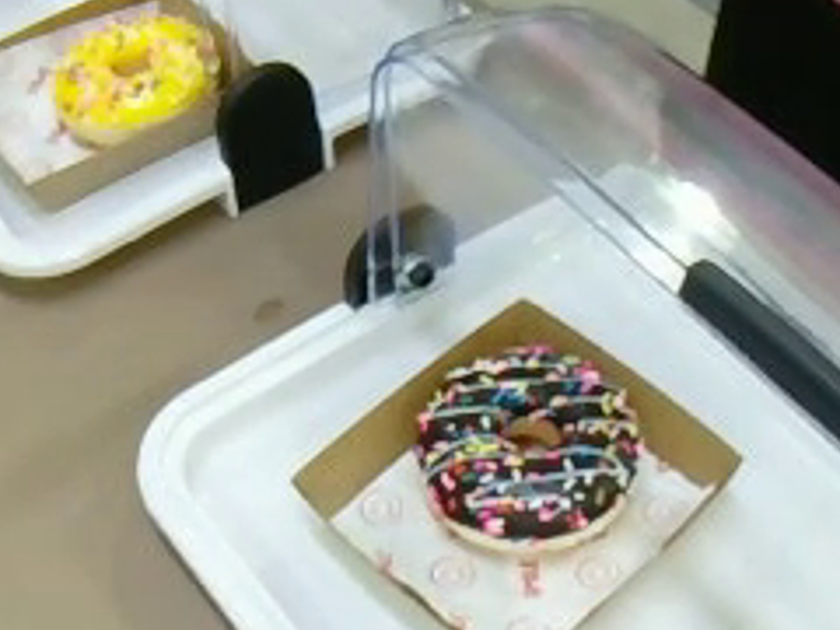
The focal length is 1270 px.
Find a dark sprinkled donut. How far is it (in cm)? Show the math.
Location: (530, 439)
Opposite edges: (418, 448), (638, 448)
Size in pixels = 638 - 418 = 220 px
Real size ≈ 9.1 cm
Depth = focal length · real size / size in pixels = 1270 · 9.1 / 220 = 52.5 cm
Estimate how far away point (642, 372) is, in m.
0.59
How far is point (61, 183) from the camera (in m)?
0.61
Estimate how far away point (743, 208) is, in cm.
40.0
